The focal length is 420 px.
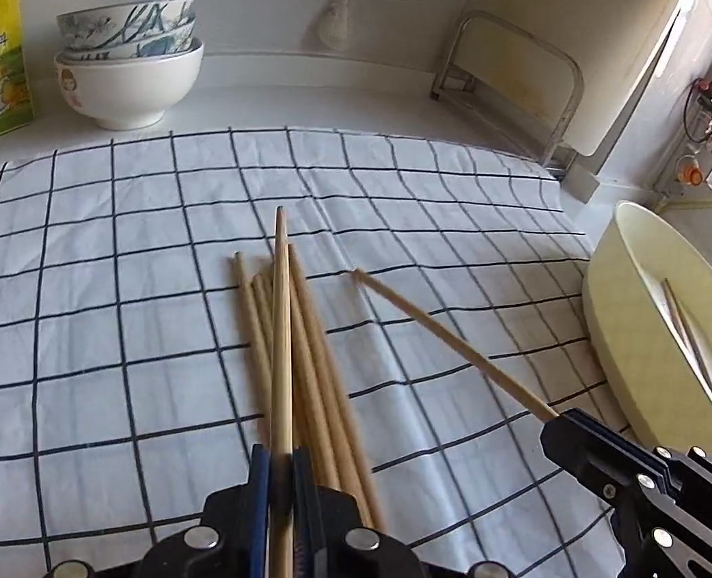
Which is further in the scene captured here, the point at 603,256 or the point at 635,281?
the point at 603,256

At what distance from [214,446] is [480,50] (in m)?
0.587

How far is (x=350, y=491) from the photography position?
15.7 cm

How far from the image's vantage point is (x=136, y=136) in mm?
280

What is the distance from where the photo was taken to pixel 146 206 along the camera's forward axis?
248 millimetres

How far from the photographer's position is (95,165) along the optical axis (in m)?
0.255

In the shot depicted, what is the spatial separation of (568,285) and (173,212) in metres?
0.318

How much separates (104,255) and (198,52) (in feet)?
0.678

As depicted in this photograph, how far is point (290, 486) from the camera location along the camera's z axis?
0.103 metres

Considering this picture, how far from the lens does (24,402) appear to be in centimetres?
14.1

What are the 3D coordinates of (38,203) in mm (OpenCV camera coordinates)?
(-211, -68, 222)

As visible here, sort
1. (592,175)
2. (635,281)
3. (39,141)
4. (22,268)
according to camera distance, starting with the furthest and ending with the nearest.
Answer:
(592,175), (39,141), (635,281), (22,268)

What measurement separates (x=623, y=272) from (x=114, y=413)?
0.321 m

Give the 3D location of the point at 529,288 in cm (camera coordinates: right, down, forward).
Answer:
(13.8, -0.4, 31.3)

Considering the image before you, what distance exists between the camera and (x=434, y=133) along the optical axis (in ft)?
1.575

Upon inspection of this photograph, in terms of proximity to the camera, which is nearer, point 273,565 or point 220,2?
point 273,565

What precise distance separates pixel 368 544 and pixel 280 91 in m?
0.485

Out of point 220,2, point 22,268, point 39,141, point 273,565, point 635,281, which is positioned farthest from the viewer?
point 220,2

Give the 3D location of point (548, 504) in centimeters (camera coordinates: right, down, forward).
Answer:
(11.0, 10.9, 18.7)

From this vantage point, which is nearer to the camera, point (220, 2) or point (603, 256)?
point (603, 256)

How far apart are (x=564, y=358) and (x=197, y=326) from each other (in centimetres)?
24.3

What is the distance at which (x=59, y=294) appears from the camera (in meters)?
0.185

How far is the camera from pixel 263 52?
0.434 m
